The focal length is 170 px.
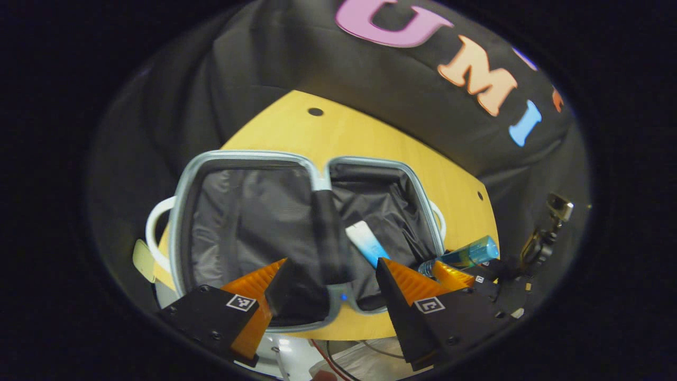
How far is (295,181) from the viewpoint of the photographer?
0.920 feet

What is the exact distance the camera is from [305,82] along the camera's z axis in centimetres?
46.4

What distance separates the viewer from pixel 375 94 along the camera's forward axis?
0.461 meters

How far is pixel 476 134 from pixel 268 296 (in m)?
0.759

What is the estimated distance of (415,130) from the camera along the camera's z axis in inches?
21.25

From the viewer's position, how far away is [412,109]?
0.468 meters

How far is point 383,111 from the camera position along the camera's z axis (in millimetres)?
510

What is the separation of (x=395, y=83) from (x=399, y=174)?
1.146 ft

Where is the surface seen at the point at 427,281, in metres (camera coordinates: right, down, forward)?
(0.063, 0.070, 0.091)

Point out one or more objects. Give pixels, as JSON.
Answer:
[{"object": "white-and-blue tube", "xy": [366, 243]}]

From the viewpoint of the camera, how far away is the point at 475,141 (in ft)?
1.558

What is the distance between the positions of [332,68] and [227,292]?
2.016ft

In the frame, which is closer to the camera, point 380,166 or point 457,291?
point 457,291

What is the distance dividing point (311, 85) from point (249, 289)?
0.636 meters

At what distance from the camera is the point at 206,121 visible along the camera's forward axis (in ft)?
1.592

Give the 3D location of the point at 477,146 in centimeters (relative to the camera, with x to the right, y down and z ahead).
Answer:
(57.5, -21.9, 49.2)

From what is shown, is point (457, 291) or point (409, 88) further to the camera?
point (409, 88)

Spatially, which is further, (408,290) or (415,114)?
(415,114)
